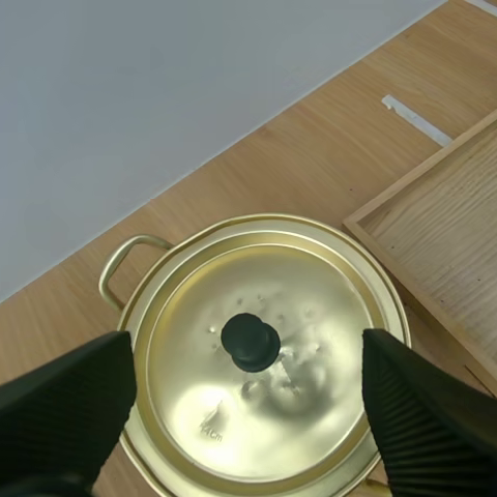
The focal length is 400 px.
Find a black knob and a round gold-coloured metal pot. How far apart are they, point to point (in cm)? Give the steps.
Black knob: pixel (249, 339), depth ≈ 20.0 cm
Round gold-coloured metal pot: pixel (214, 429), depth ≈ 21.1 cm
Difference in the image plane ≈ 5.4 cm
Depth difference = 21.1 − 20.0 = 1.1 cm
Distance = √(difference in the image plane² + depth difference²) = √(5.4² + 1.1²) = 5.5 cm
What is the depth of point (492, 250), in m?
0.295
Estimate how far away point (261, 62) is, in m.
0.349
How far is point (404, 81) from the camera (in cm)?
39.7
